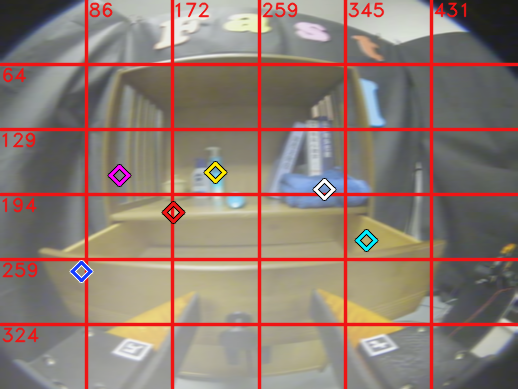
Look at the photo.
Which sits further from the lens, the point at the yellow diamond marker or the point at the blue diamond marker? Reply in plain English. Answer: The point at the yellow diamond marker lies farther out.
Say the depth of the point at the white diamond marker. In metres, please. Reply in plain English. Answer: I'd say 0.386 m.
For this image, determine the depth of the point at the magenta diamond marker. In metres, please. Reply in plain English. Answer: Around 0.669 m.
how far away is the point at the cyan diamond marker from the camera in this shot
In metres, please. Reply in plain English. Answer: It's about 0.366 m away.
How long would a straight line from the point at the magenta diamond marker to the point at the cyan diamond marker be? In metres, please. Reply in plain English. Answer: It comes to 0.805 m.
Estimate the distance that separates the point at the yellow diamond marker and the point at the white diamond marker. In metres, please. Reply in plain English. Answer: It comes to 0.368 m.
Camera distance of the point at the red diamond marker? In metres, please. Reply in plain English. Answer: It's 0.388 m away.
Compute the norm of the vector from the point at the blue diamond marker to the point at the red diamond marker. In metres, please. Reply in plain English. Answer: Looks like 0.242 m.
